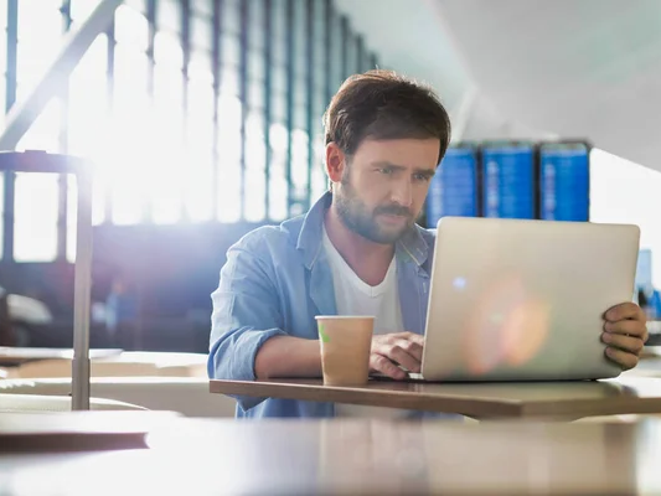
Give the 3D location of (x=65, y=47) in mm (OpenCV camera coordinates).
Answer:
(-1167, -881, 4465)

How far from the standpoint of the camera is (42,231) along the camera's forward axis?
12045 millimetres

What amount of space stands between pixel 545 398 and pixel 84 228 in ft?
2.31

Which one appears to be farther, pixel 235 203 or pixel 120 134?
pixel 235 203

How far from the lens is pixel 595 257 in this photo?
149 centimetres

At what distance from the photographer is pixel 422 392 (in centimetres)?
125

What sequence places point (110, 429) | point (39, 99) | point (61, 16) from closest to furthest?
point (110, 429)
point (39, 99)
point (61, 16)

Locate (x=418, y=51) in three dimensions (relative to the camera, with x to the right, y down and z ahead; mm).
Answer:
(1610, -3594, 18481)

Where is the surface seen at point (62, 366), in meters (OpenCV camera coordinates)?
(-0.74, 0.33, 2.81)

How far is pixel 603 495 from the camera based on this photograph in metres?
0.43

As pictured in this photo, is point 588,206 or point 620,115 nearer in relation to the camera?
point 588,206

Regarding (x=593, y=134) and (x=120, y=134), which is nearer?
(x=593, y=134)

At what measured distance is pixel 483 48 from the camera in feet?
21.7

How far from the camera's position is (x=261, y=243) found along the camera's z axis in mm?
1972

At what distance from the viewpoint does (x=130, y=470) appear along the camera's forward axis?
540 mm

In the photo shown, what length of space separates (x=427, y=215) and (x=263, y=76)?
630 inches

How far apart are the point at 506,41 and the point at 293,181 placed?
15708 mm

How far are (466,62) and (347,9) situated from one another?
14.0m

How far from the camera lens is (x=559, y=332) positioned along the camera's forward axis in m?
1.49

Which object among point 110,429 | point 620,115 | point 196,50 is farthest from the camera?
point 196,50

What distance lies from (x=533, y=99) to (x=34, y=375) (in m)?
4.40

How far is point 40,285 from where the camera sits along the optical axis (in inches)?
379

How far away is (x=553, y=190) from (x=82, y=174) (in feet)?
10.9
